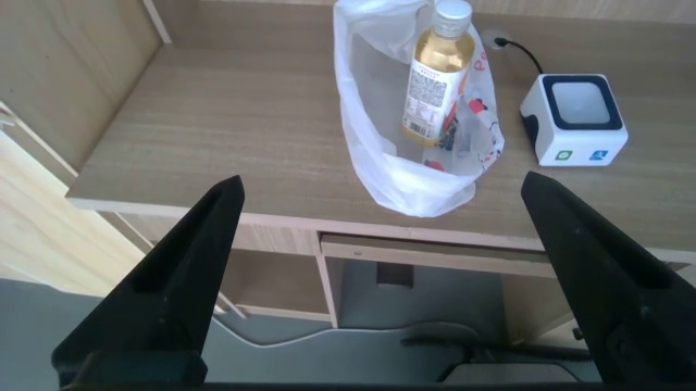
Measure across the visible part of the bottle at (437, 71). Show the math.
Physical size ≈ 6.5 cm
Edge pixels: (411, 65), (466, 78)
Size in the image = √((466 - 411)² + (78 - 65)²) = 57 px
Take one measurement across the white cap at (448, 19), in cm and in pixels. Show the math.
Physical size ≈ 3.6 cm
Edge pixels: (434, 19), (470, 19)
Size in the image = 470 - 434 = 36 px
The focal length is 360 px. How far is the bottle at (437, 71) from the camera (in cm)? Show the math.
Depth = focal length · physical size / size in the image = 360 · 6.5 / 57 = 41.1 cm
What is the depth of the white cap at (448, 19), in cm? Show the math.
Depth = focal length · physical size / size in the image = 360 · 3.6 / 36 = 36.0 cm
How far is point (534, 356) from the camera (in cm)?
101.4
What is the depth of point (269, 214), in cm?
43.9
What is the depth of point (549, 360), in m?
1.023
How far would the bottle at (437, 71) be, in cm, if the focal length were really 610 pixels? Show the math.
Depth = focal length · physical size / size in the image = 610 · 6.5 / 57 = 69.6 cm
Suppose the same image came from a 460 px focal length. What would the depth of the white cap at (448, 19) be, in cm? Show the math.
Depth = focal length · physical size / size in the image = 460 · 3.6 / 36 = 46.0 cm
